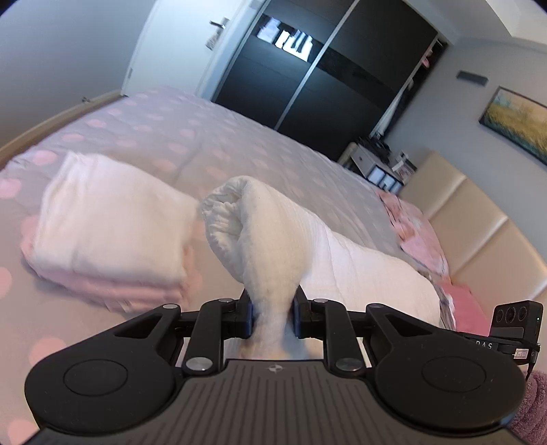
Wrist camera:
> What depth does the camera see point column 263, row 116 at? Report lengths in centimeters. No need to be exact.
237 centimeters
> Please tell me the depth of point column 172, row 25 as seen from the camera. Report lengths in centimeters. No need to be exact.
168 centimeters
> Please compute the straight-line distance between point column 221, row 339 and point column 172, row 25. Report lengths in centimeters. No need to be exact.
268 centimeters
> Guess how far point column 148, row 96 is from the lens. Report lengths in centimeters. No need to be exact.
107 centimeters
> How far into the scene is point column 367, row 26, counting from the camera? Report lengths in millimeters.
1759 millimeters
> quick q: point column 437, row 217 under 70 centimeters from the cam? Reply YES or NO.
NO
